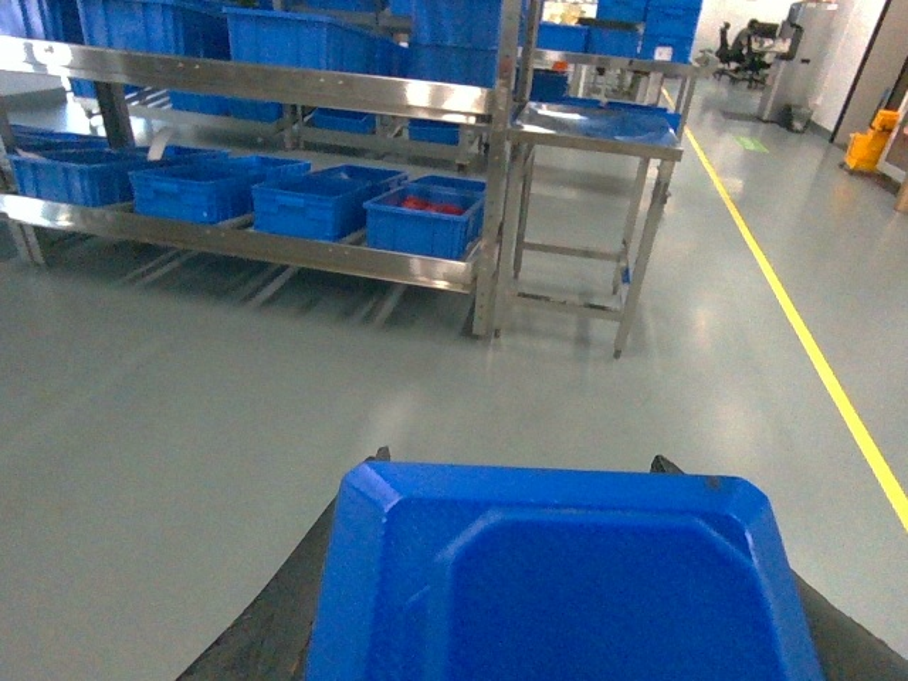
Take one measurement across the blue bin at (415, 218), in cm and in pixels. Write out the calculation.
Actual size ≈ 41.4 cm
Edges: (366, 211), (480, 228)
Apparent size = √((480 − 366)² + (228 − 211)²) = 115 px
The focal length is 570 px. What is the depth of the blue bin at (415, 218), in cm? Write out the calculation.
Depth = focal length × actual size ÷ apparent size = 570 × 41.4 ÷ 115 = 205.2 cm
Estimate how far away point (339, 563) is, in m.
0.066
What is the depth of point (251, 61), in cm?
177.8
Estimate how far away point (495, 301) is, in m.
2.171
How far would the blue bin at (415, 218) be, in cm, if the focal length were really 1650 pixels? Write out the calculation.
Depth = focal length × actual size ÷ apparent size = 1650 × 41.4 ÷ 115 = 594.0 cm
